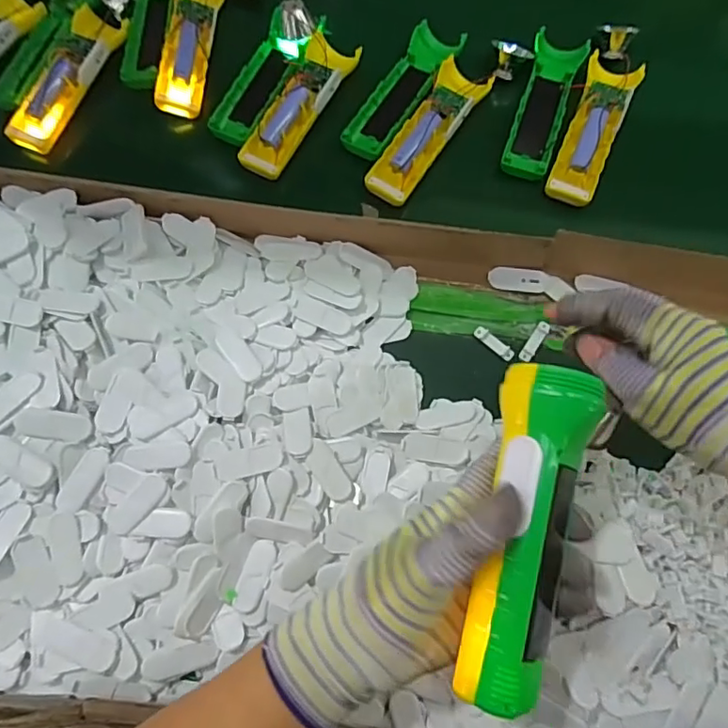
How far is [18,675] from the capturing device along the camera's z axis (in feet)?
1.183

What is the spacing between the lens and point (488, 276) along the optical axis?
0.473 m

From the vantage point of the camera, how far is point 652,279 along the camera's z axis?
466mm

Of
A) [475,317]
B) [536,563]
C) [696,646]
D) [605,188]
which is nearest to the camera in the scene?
[536,563]

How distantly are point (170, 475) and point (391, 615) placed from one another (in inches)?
7.99

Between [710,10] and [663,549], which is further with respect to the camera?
[710,10]

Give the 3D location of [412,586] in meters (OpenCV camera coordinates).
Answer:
(0.022, 0.100, 0.246)

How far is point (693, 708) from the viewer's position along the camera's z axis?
13.75 inches

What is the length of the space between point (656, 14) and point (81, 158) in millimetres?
801

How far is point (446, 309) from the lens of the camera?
0.468m

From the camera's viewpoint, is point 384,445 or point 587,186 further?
point 587,186

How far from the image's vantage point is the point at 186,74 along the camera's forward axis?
0.535 metres

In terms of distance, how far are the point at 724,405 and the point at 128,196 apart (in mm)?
441

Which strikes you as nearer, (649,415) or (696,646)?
(649,415)

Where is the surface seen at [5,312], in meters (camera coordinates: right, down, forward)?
(-0.270, -0.039, 0.413)

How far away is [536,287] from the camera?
1.531 feet

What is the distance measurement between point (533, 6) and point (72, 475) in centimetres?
89.0

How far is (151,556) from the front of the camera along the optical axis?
0.382 metres

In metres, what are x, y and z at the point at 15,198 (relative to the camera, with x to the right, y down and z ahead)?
(-0.291, -0.138, 0.459)

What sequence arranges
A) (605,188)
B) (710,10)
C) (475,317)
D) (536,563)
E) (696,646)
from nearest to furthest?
(536,563)
(696,646)
(475,317)
(710,10)
(605,188)

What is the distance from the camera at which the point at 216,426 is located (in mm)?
400

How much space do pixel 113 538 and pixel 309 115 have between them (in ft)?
1.333

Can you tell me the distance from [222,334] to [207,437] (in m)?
0.083
